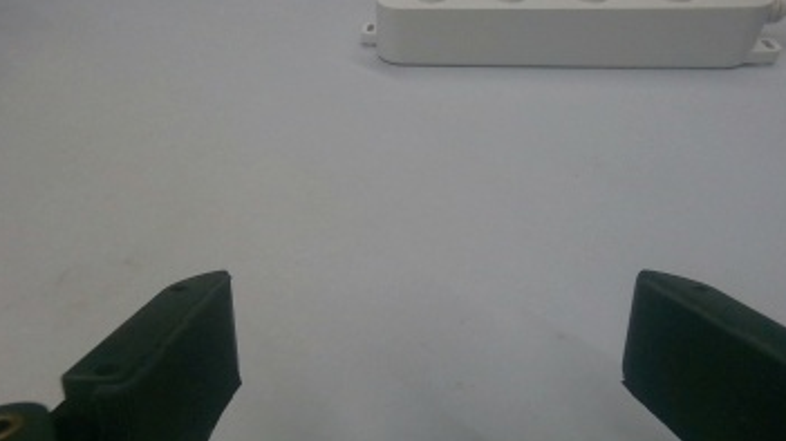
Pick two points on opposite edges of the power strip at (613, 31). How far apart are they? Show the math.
Actual span ≈ 20.6 cm
Edges: (363, 31), (760, 31)
Span in pixels = 760 - 363 = 397 px
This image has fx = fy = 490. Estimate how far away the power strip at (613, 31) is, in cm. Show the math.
Depth = focal length · actual span / span in pixels = 490 · 20.6 / 397 = 25.4 cm
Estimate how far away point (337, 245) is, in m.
0.18
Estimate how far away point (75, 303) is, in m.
0.17
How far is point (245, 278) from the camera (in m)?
0.17
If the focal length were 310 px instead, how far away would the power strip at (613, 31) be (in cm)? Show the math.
Depth = focal length · actual span / span in pixels = 310 · 20.6 / 397 = 16.1 cm
